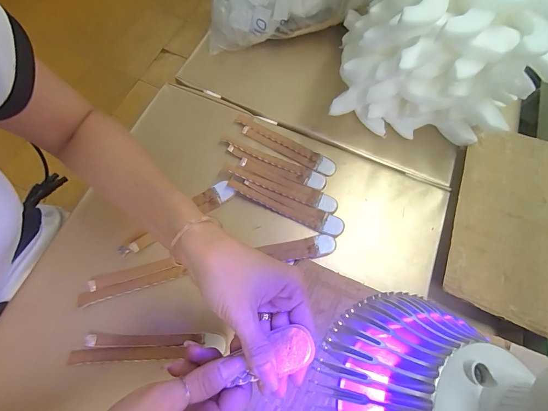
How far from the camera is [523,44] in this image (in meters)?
0.325

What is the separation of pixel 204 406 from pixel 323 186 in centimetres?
28.5

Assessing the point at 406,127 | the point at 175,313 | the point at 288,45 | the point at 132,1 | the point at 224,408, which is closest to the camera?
the point at 224,408

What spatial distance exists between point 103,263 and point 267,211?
0.197m

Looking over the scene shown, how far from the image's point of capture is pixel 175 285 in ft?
1.190

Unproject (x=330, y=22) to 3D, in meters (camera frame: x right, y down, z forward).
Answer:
(0.091, -0.292, 0.502)

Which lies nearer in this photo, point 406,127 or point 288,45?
point 406,127

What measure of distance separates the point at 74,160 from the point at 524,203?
1.785ft

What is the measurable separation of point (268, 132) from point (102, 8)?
1.456 m

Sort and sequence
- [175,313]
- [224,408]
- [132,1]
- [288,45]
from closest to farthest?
1. [224,408]
2. [175,313]
3. [288,45]
4. [132,1]

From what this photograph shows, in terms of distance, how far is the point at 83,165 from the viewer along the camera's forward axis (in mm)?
331

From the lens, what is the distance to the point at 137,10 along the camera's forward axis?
4.665 feet

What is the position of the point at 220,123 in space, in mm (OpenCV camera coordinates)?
(-76, -116, 449)

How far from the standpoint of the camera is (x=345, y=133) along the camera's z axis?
47.1 cm

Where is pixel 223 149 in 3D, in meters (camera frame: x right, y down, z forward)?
(-0.069, -0.077, 0.436)

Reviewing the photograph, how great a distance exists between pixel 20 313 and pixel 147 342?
5.39 inches

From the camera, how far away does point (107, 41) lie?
4.524ft

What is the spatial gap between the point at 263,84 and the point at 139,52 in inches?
44.88

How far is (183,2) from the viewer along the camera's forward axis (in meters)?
1.398

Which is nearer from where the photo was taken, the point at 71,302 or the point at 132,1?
the point at 71,302

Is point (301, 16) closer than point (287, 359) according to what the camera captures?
No

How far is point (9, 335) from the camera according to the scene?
1.092ft

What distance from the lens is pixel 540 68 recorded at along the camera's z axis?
34.0 cm
